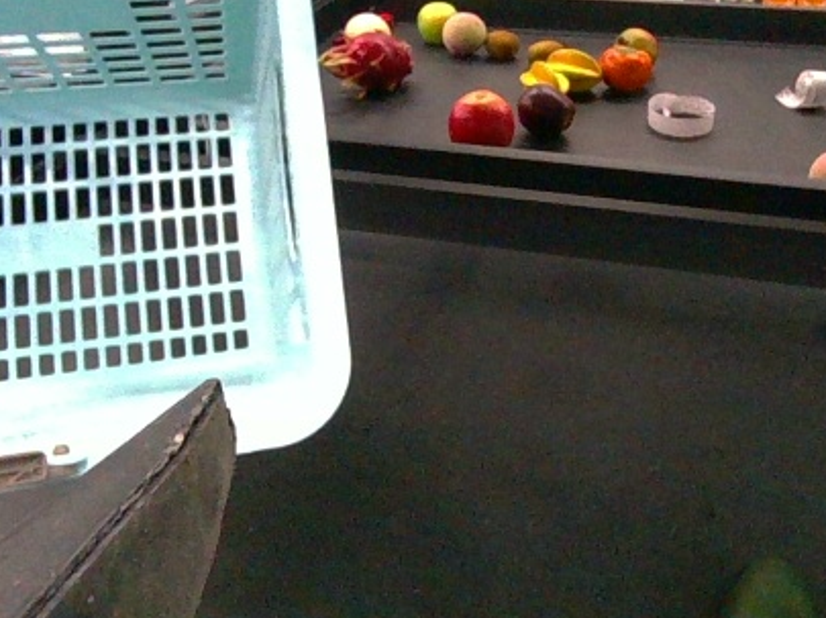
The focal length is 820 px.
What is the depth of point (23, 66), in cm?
48.1
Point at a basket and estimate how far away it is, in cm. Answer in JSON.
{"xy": [78, 125], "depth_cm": 56.6}
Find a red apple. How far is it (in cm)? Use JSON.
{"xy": [482, 117], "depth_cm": 113.4}
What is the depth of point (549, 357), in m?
0.785
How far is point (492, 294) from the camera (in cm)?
87.4
